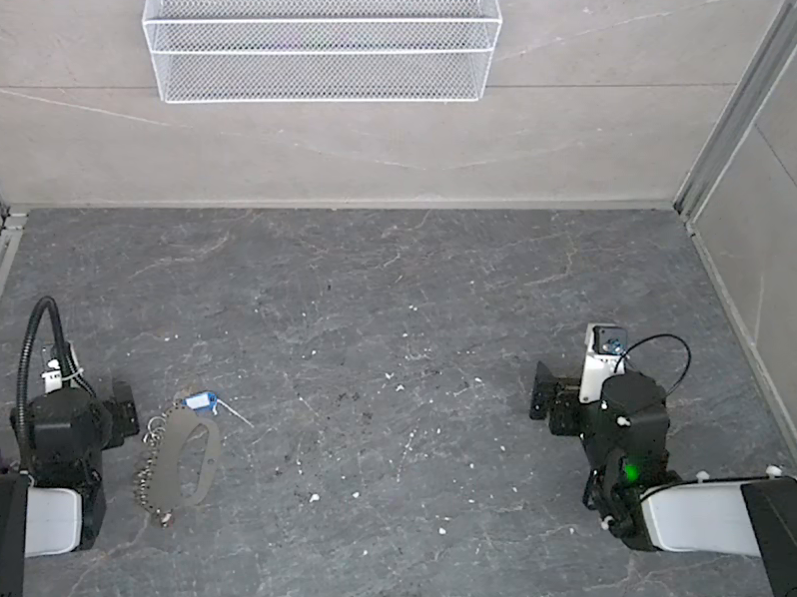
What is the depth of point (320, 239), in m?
1.19
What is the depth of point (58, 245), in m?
1.18
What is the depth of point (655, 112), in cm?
112.1
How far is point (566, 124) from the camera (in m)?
1.14
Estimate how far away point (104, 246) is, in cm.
117.8
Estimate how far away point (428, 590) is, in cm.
84.1
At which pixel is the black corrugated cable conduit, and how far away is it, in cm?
(71, 373), 81.4 cm
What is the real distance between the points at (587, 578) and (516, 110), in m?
0.67
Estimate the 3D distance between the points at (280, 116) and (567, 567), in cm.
74.0
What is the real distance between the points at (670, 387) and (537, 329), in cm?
19.4
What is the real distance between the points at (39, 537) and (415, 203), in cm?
84.7
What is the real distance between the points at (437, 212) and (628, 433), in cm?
58.0
